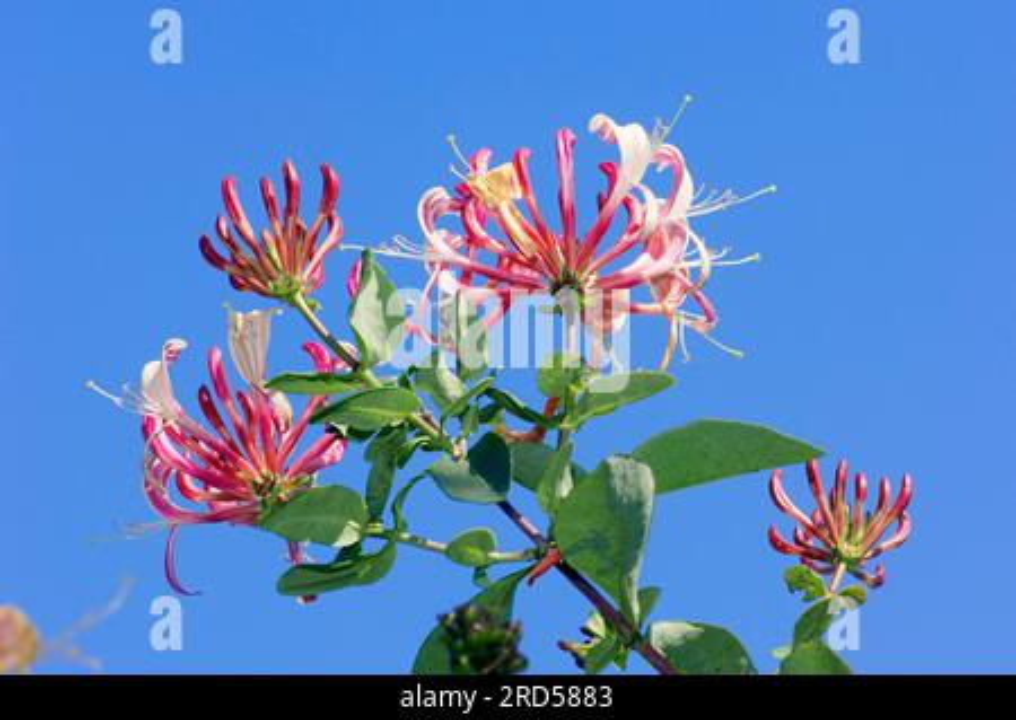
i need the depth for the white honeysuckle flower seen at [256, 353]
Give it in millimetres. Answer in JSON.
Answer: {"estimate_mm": 649}
